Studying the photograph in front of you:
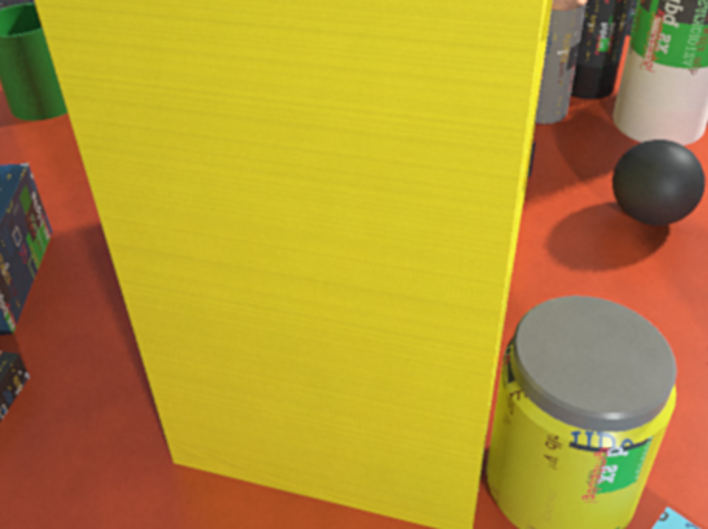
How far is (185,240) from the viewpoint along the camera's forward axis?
1.186 ft

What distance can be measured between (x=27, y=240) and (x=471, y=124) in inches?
18.33

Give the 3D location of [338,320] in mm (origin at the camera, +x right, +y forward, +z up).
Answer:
(-7, 371, -27)

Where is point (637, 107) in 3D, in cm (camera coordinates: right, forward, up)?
(27.5, 74.1, 15.3)

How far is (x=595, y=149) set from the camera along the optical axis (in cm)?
75.2

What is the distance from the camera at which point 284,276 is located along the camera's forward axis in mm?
360

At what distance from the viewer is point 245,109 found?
0.982ft

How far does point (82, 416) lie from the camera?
53.8 centimetres

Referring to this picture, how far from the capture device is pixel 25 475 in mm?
506

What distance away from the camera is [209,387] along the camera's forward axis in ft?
1.443

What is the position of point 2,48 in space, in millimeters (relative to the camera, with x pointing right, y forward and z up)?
(-358, 758, 220)

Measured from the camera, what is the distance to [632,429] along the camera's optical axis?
388 millimetres

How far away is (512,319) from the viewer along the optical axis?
1.948 ft
